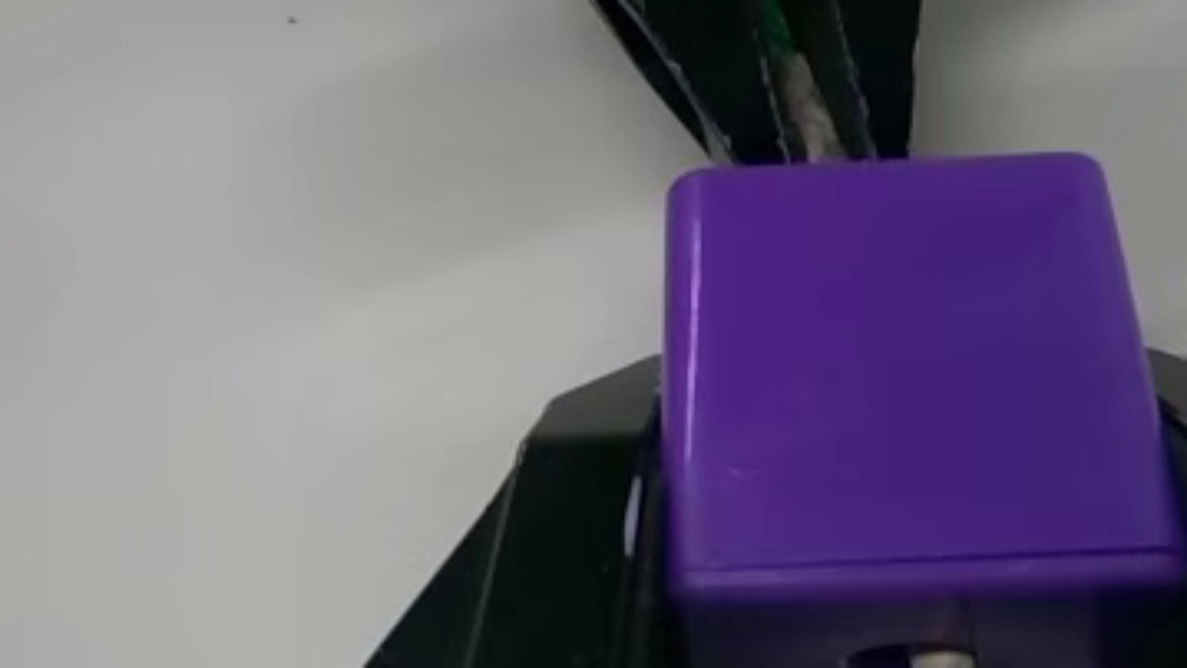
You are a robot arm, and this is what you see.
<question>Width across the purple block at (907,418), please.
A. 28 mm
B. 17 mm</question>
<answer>A. 28 mm</answer>
